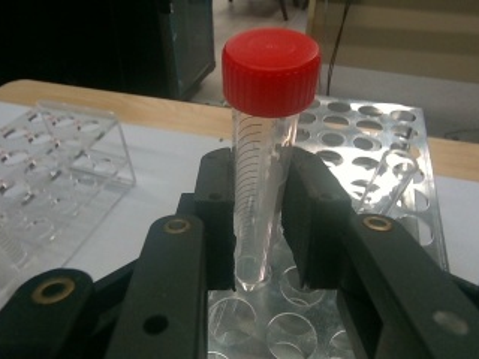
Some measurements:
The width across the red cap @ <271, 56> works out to 2 cm.
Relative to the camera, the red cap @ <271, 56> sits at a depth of 6 cm.
